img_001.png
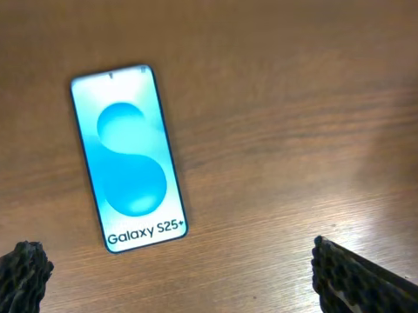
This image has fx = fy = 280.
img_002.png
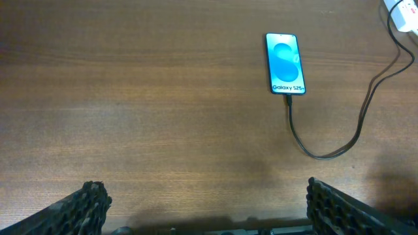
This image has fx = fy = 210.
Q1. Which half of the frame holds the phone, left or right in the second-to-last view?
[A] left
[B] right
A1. A

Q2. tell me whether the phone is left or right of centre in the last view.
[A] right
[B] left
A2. A

